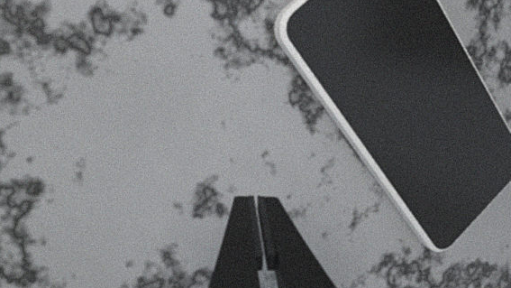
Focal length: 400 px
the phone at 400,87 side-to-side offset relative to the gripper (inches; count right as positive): +2.7
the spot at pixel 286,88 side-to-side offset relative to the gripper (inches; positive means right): +0.7
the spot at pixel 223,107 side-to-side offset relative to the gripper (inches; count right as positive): -0.3
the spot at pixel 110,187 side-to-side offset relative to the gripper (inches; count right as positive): -2.0
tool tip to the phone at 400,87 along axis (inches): 2.8
